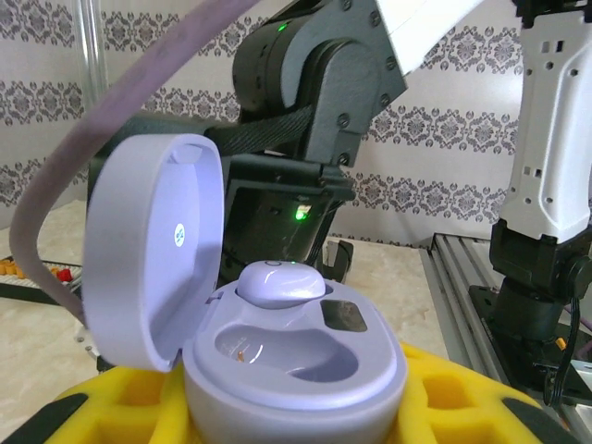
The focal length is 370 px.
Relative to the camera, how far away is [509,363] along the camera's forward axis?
37.7cm

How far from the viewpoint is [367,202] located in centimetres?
73.3

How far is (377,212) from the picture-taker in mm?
736

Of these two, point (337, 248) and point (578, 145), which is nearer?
point (578, 145)

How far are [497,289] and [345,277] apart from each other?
213 millimetres

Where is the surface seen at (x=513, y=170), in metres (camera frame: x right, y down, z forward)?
(0.215, -0.052, 0.346)

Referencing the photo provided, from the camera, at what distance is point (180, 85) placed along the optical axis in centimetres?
73.3

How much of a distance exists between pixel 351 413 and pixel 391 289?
488 mm

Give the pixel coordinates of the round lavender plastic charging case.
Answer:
(296, 375)

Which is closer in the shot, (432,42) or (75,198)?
(432,42)

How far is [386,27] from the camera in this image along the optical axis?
0.170 metres

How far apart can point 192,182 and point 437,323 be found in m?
0.436

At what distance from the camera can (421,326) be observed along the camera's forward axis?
438 mm

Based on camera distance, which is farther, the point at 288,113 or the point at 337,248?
the point at 337,248

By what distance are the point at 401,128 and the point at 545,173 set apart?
37.7 cm

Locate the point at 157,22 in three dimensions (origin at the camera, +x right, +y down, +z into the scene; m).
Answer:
(-0.256, -0.392, 0.698)

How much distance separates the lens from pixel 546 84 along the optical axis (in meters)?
0.292

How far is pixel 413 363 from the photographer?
2.83 inches
